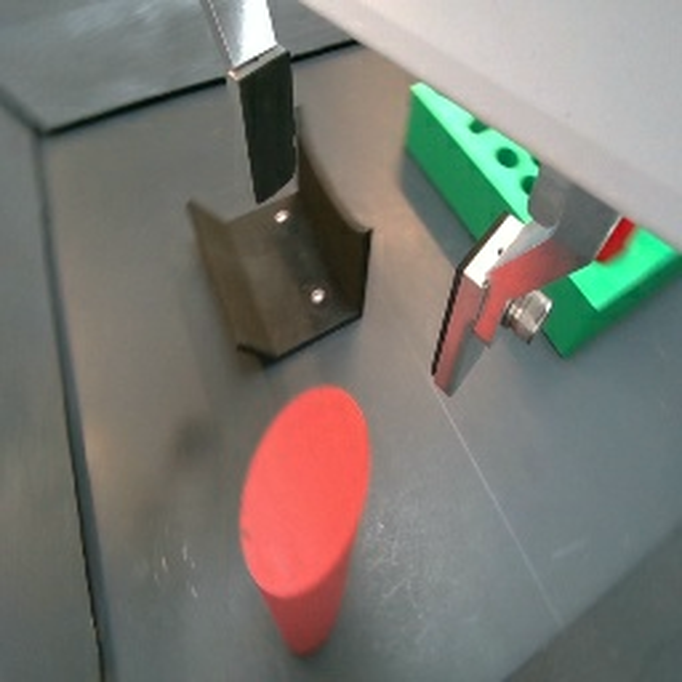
If I'm looking through this camera, how far away is pixel column 107, row 579?
[a] 48 centimetres
[b] 25 centimetres

b

how far away is pixel column 158, row 574 from the camera in this shot
[a] 239 centimetres
[b] 54 centimetres
[c] 26 centimetres
[d] 114 centimetres

c

If I'm looking through this camera, how far away is pixel column 86, row 313?
[a] 50 centimetres
[b] 34 centimetres

b

Find out if pixel column 616, row 608 is farther than 10 centimetres from the camera
[a] No
[b] Yes

b

